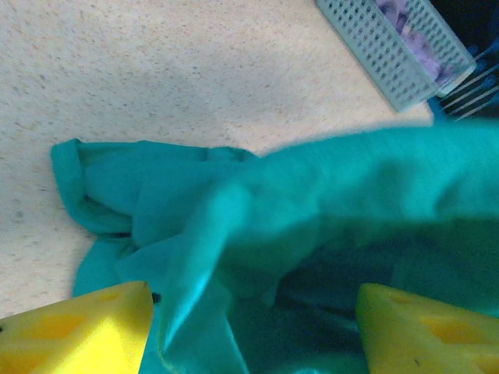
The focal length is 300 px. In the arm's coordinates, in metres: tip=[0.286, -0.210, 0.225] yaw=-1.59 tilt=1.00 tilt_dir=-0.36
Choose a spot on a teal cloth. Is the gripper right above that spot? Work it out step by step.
Teal cloth: pixel (395, 206)
Going straight down, the gripper lands at: (144, 317)
Gap right in the image: about 0.013 m
Gap up in the image: about 0.017 m
Image right, in the arm's axes = (cos(yaw), sin(yaw)) = (cos(-1.59), sin(-1.59)) = (-0.019, -1.000)
Image up, in the arm's axes = (-sin(yaw), cos(yaw)) = (1.000, -0.019)
Move = gap right * image right + gap up * image up = 0.013 * (-0.019, -1.000) + 0.017 * (1.000, -0.019) = (0.017, -0.013) m
Goal = tip + move = (0.286, -0.210) + (0.017, -0.013) = (0.303, -0.223) m
Length of the move = sqrt(0.017^2 + (-0.013)^2) = 0.021 m
Lined up (within 0.02 m)? 0.021 >= 0.02, so no
